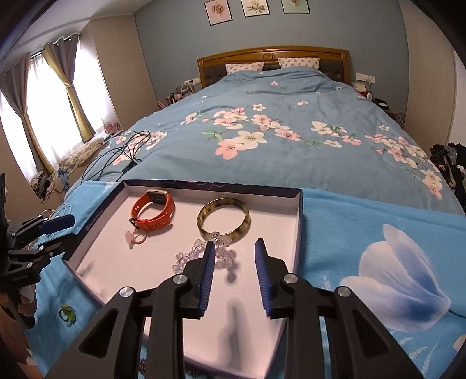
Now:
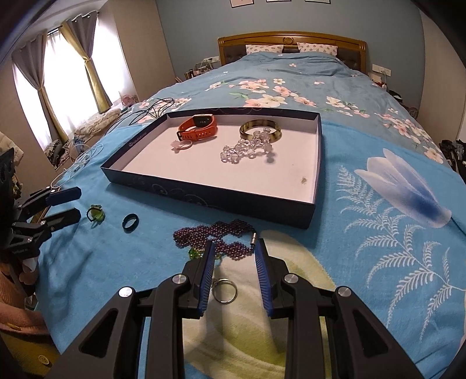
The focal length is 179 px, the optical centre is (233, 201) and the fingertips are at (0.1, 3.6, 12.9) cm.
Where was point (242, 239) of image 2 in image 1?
out of view
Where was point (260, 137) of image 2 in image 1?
[219, 240]
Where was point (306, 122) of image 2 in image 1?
[283, 201]
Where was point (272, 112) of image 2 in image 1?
[238, 189]
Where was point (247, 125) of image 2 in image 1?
[208, 208]
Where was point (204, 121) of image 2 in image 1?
[160, 199]
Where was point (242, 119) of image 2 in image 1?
[203, 195]
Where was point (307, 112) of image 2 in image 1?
[284, 188]
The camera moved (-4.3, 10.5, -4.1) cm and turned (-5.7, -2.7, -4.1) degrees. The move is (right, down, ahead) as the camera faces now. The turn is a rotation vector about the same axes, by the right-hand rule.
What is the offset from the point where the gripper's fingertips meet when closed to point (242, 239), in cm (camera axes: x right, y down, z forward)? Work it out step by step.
Same point in image 1: out of view, so can't triangulate
Depth by eye ≈ 14.6 cm
Right of the camera = (x - centre x) * depth / focal length = (242 - 233) * 14.6 / 179 = 0.7 cm
Down from the camera = (y - centre y) * depth / focal length = (239 - 201) * 14.6 / 179 = 3.1 cm
From the fingertips = (right, down, depth) - fingertips = (0.7, 3.1, 14.6) - (0.1, 3.6, 12.9) = (0.6, -0.5, 1.7) cm
Is that point where the fingertips would close? no
